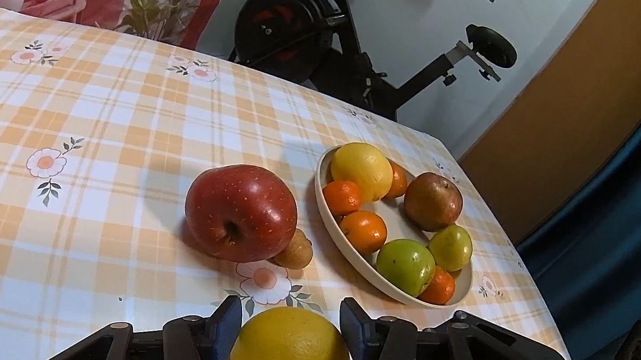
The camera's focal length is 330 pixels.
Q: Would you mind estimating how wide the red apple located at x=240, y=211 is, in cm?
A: 6.7 centimeters
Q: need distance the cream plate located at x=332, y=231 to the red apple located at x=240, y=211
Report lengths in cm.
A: 9.4 centimeters
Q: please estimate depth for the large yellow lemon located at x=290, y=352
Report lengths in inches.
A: 4.5 inches
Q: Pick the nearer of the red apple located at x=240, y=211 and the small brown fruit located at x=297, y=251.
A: The red apple
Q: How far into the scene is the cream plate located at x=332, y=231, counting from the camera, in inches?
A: 9.8 inches
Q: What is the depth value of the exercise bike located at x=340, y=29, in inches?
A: 43.7 inches
